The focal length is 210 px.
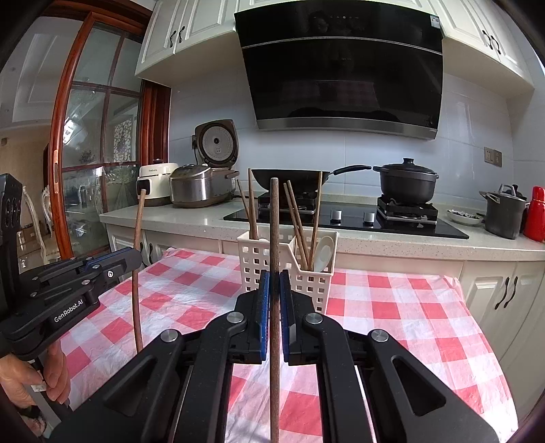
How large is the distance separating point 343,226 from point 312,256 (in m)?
0.276

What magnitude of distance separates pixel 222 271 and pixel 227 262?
51 millimetres

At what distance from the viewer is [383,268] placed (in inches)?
19.26

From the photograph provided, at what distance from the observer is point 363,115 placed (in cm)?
80.2

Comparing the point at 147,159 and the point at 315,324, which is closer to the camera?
the point at 315,324

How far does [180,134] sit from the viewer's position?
124.7cm

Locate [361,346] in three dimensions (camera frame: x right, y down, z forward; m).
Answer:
(0.035, 0.048, 0.068)

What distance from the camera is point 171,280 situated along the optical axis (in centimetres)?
46.3

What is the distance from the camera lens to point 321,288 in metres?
0.302

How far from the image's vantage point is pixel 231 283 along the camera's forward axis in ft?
1.534

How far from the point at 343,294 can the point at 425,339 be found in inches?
8.02

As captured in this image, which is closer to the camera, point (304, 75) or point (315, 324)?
point (315, 324)

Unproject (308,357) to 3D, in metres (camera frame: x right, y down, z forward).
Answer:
(0.013, 0.049, 0.066)

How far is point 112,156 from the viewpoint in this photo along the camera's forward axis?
3.322 ft

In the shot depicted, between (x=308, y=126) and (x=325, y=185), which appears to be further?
(x=325, y=185)

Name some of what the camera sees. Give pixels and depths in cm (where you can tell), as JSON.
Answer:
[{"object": "glass door", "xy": [92, 136]}, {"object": "darker chopstick", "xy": [274, 232], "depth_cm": 14.2}, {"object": "red-and-white checkered cloth", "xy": [392, 314], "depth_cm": 33.0}, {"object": "white spoon", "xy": [323, 254], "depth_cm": 35.6}, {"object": "cream slotted utensil basket", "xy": [310, 283], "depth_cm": 30.1}]

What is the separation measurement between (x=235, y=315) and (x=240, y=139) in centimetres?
118.8

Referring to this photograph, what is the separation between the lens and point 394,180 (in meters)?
0.631
